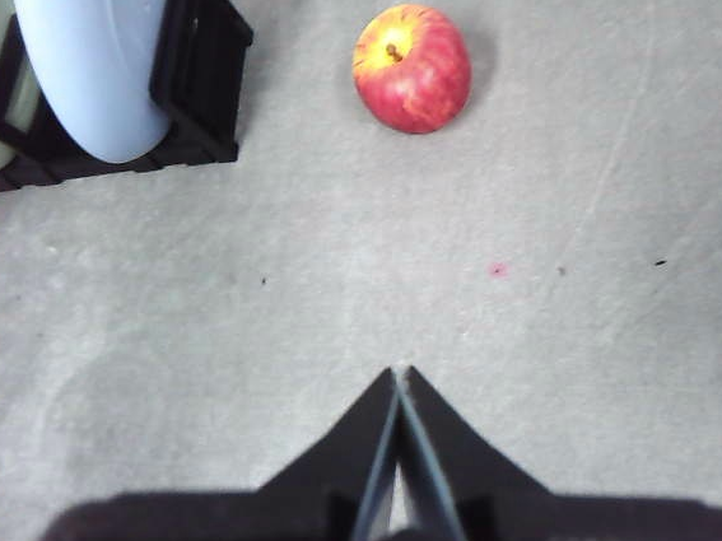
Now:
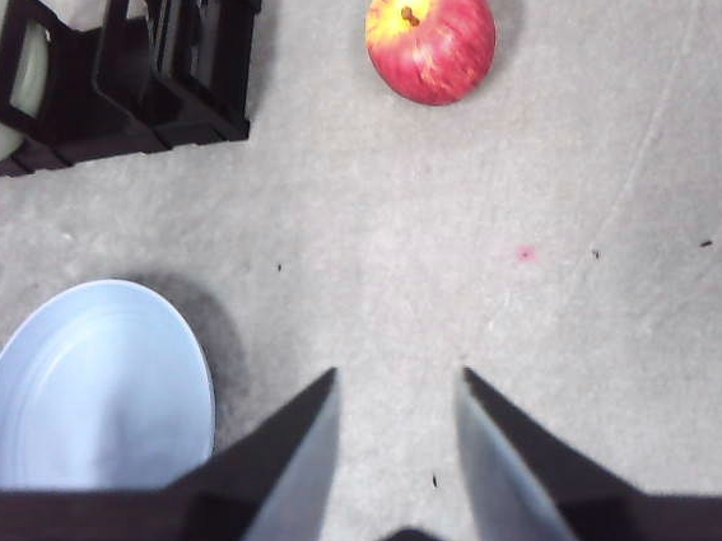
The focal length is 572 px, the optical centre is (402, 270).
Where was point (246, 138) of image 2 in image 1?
[234, 160]
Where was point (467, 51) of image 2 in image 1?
[446, 85]
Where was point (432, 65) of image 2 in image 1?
[413, 96]
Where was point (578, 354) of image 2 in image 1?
[545, 363]
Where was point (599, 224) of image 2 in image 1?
[564, 244]
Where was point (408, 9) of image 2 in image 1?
[392, 46]
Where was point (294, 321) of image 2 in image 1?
[277, 332]
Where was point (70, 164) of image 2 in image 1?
[59, 181]
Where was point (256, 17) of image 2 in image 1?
[247, 49]
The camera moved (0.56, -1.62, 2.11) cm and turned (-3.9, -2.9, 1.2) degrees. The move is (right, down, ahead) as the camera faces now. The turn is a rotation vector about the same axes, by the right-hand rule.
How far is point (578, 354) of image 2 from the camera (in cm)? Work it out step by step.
Match in image 1: (545, 363)
Lens distortion: small
Corrected for the turn = (545, 363) rotated by (3.9, 2.9, -1.2) degrees = (576, 321)
Disparity in y = 321 - 354 = -33 px
Pixels from centre = 321 - 270 = 51 px
Depth = (focal length · move down - pixels from centre · move ahead) / disparity = (572 · (-1.62) - 51 · 2.11) / (-33) = (-926.64 - 107.61) / (-33) = -1034.25 / (-33) = 31.3 cm
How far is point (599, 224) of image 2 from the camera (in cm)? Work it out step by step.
Match in image 1: (564, 244)
Lens distortion: small
Corrected for the turn = (564, 244) rotated by (3.9, 2.9, -1.2) degrees = (596, 200)
Disparity in y = 200 - 224 = -24 px
Pixels from centre = 200 - 270 = -70 px
Depth = (focal length · move down - pixels from centre · move ahead) / disparity = (572 · (-1.62) - (-70) · 2.11) / (-24) = (-926.64 - (-147.7)) / (-24) = -778.94 / (-24) = 32.5 cm
